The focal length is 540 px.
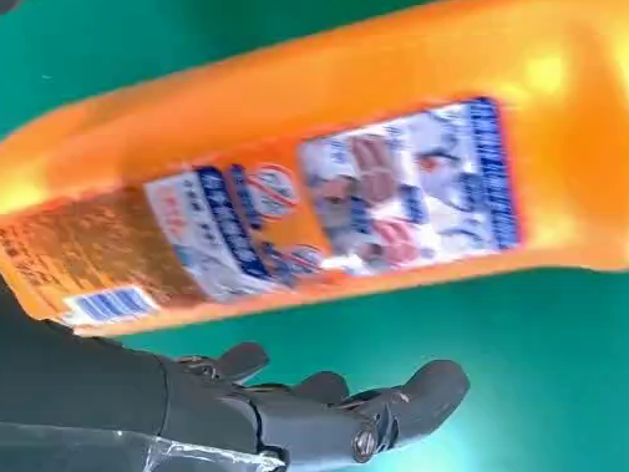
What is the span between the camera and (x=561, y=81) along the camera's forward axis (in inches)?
4.22

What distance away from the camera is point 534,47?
0.354 feet

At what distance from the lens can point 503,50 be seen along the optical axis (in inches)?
4.29

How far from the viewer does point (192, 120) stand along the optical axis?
13.0 centimetres

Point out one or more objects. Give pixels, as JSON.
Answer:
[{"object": "labelled bottle", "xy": [402, 168]}]

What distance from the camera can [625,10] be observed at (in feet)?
0.348
